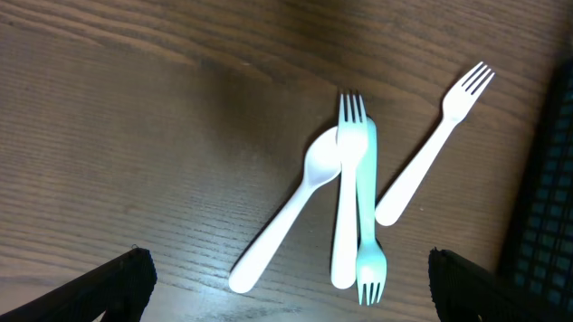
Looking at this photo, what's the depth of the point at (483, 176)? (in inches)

10.3

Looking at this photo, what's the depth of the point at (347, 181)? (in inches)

9.5

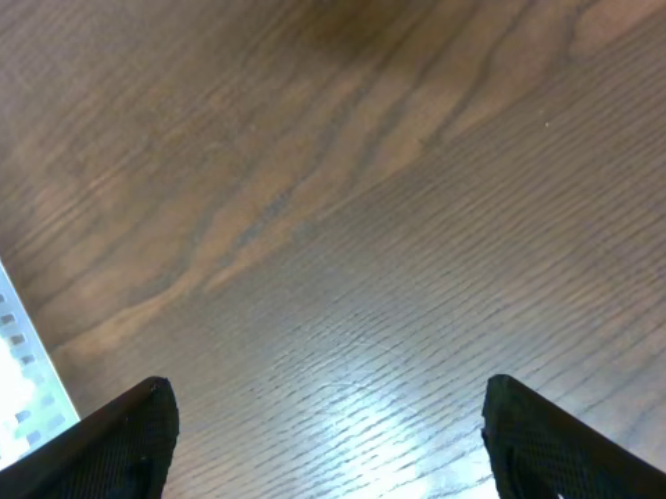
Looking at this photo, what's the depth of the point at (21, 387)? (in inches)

10.2

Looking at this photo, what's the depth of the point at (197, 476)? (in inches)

10.6

